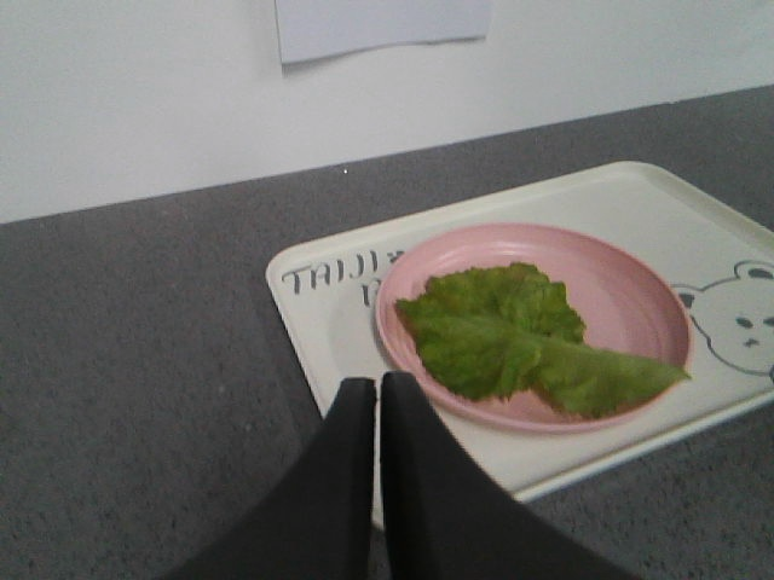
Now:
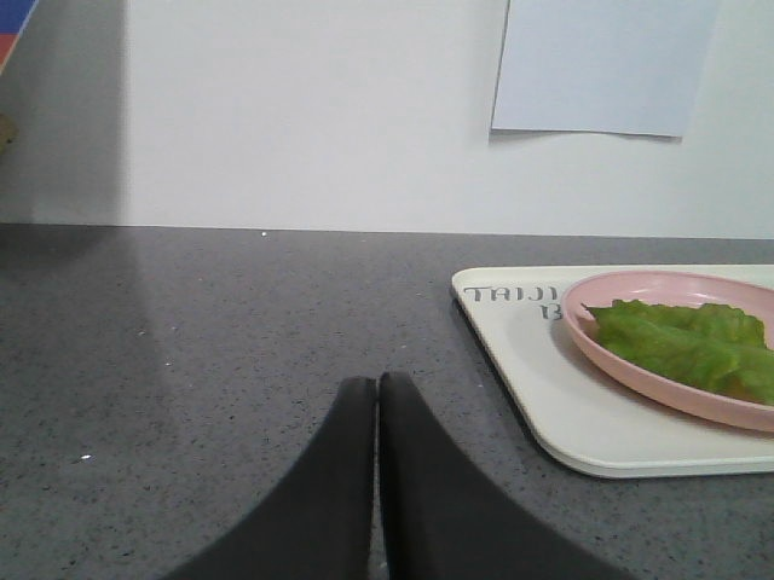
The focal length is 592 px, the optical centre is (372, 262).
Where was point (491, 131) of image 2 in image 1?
[282, 65]
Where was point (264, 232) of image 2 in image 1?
[42, 223]
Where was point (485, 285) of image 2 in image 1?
[304, 265]
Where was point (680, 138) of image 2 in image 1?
[483, 36]
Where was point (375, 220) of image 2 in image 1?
[176, 178]
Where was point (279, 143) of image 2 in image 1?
[28, 112]
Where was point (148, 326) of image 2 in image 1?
out of view
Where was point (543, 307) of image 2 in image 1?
[364, 287]
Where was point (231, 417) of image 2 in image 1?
[31, 566]
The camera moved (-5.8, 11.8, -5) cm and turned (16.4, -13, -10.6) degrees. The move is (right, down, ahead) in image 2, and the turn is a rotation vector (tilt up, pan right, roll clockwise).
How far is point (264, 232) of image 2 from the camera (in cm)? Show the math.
Match in image 1: (42, 223)
Lens distortion: small
Without the rotation = (42, 223) rotated by (-16.4, 13, 10.6) degrees = (195, 346)
Disparity in y = 346 − 232 = 114 px
Pixels from centre = 346 − 262 = 84 px
Depth = (focal length × move down − pixels from centre × move ahead) / disparity = (592 × 11.8 − 84 × (-5)) / 114 = (6985.6 − (-420)) / 114 = 7405.6 / 114 = 65.0 cm
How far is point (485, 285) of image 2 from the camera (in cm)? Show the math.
Match in image 1: (304, 265)
Lens distortion: small
Without the rotation = (304, 265) rotated by (-16.4, 13, 10.6) degrees = (423, 439)
Disparity in y = 439 − 285 = 154 px
Pixels from centre = 439 − 262 = 177 px
Depth = (focal length × move down − pixels from centre × move ahead) / disparity = (592 × 11.8 − 177 × (-5)) / 154 = (6985.6 − (-885)) / 154 = 7870.6 / 154 = 51.1 cm
